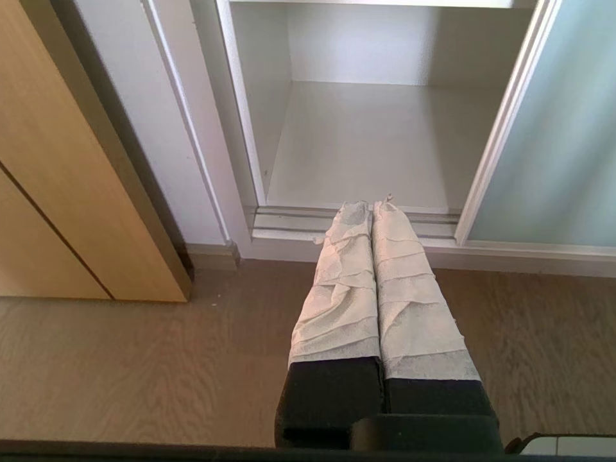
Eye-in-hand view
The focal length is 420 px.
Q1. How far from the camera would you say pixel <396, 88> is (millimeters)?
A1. The camera is separated from pixel <396, 88> by 1165 mm.

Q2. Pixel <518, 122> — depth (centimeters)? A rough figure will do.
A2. In camera coordinates, pixel <518, 122> has a depth of 60 cm.

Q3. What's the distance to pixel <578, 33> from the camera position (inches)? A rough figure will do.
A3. From where the picture was taken, pixel <578, 33> is about 19 in away.

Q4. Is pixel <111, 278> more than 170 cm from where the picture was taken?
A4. No.

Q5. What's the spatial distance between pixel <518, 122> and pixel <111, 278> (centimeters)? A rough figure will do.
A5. The Euclidean distance from pixel <518, 122> to pixel <111, 278> measures 71 cm.

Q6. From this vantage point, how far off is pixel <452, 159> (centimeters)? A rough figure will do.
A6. Pixel <452, 159> appears at a camera distance of 98 cm.

